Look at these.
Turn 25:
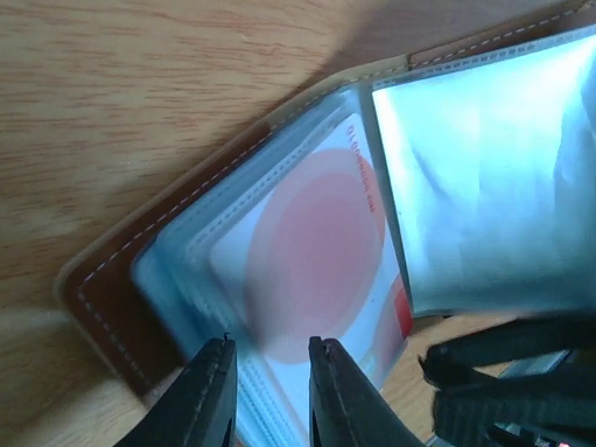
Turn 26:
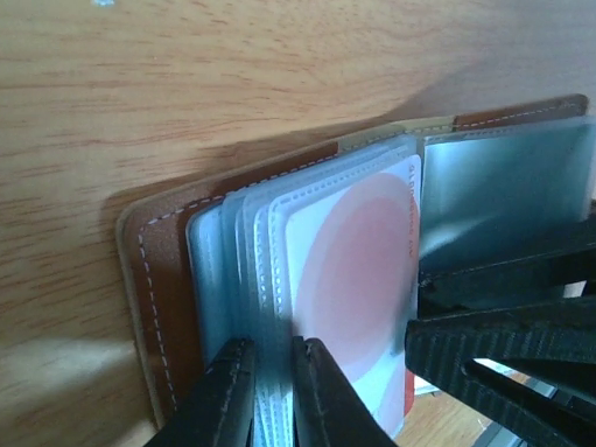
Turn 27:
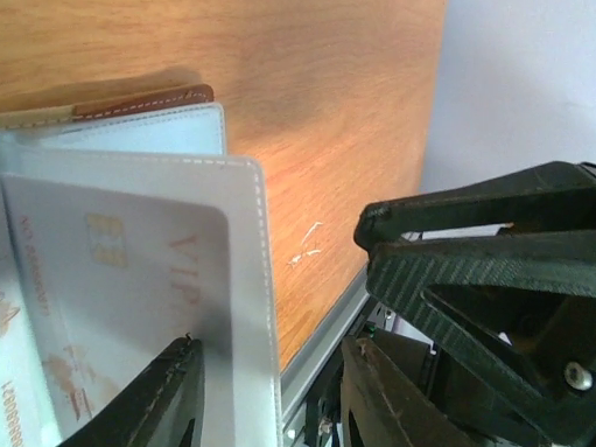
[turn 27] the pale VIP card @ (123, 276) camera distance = 92 mm
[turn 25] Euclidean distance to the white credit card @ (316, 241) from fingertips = 31 mm
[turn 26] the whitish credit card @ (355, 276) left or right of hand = right
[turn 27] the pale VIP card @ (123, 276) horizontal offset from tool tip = 30 mm left
